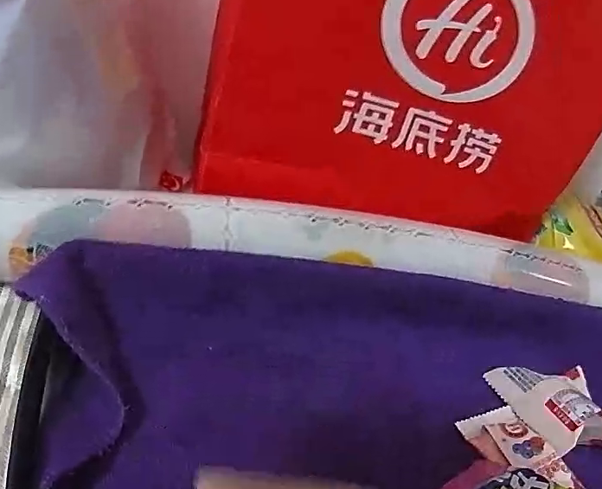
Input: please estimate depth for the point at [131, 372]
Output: 0.204 m
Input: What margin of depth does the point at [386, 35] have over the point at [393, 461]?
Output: 0.051 m
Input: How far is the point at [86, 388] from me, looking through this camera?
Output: 0.178 m
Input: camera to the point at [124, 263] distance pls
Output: 0.221 m
